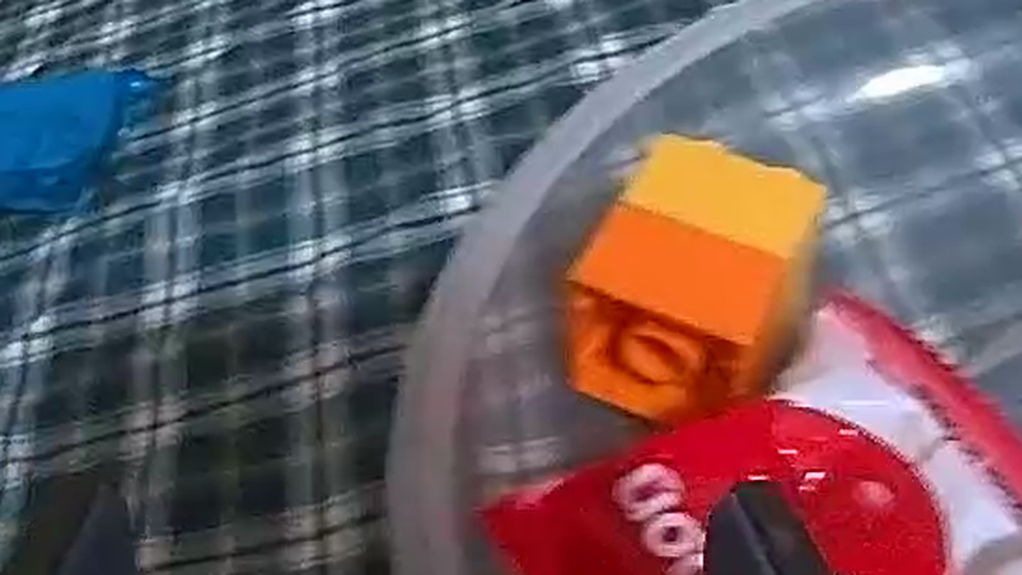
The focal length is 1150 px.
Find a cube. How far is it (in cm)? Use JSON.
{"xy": [692, 280], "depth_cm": 17.6}
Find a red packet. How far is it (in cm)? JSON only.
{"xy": [610, 542], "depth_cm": 15.5}
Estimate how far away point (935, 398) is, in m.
0.155
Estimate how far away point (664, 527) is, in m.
0.154
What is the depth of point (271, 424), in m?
0.227
